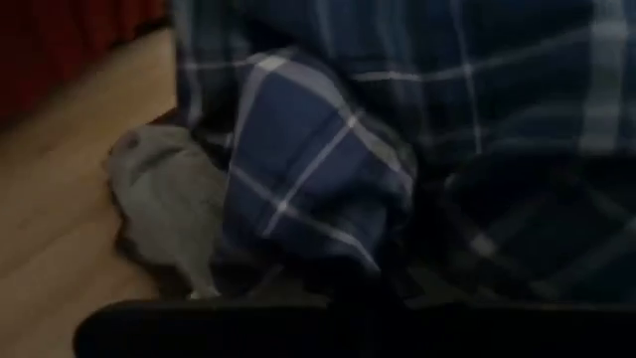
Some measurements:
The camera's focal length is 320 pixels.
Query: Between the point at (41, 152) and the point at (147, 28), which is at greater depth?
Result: The point at (147, 28).
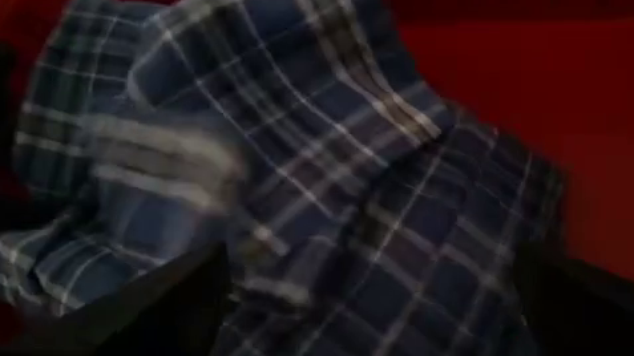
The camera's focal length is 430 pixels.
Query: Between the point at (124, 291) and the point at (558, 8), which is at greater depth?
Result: The point at (558, 8).
